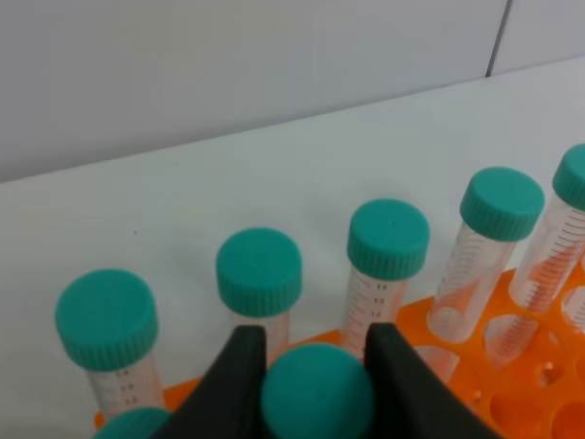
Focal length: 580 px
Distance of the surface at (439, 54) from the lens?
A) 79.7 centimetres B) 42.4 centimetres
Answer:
B
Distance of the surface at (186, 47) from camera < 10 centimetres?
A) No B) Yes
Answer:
A
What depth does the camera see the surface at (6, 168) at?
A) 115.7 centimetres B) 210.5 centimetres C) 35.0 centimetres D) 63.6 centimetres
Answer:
C
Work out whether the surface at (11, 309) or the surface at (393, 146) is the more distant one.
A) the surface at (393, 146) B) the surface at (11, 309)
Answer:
A
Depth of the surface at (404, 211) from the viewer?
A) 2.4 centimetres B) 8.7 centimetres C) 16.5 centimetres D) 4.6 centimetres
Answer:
C
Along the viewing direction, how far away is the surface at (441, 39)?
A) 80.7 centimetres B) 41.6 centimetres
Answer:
B
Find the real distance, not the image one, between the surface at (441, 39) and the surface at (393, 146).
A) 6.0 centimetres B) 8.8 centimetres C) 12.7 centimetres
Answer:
B
